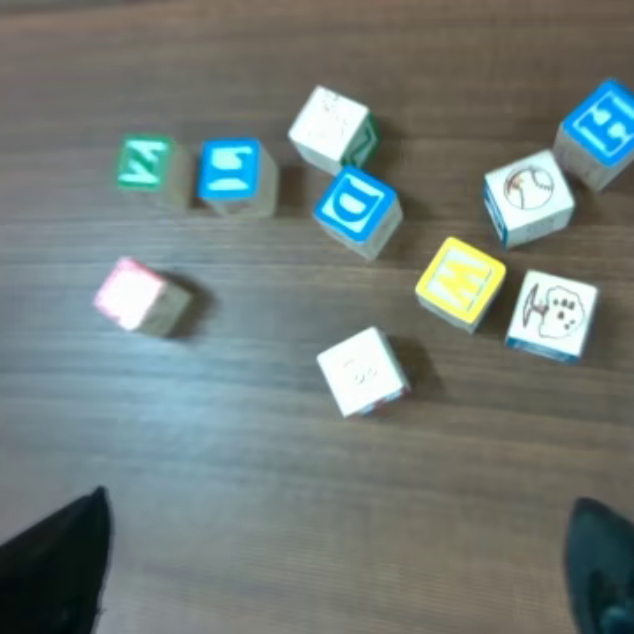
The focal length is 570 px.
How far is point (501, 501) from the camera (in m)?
0.259
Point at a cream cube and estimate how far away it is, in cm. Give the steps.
Pixel: (529, 201)
Opposite edges: (513, 162), (543, 235)
Size in pixels = sqrt((543 - 513)^2 + (235 - 162)^2) = 79 px
Real size: about 3.6 cm
Distance = focal length * real size / size in pixels = 570 * 3.6 / 79 = 26.0 cm
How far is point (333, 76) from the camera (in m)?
0.320
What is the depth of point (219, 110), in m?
0.333
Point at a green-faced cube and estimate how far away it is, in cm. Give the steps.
Pixel: (157, 166)
Opposite edges: (152, 195), (162, 136)
Size in pixels = sqrt((162 - 152)^2 + (195 - 136)^2) = 60 px
Real size: about 3.2 cm
Distance = focal length * real size / size in pixels = 570 * 3.2 / 60 = 30.4 cm
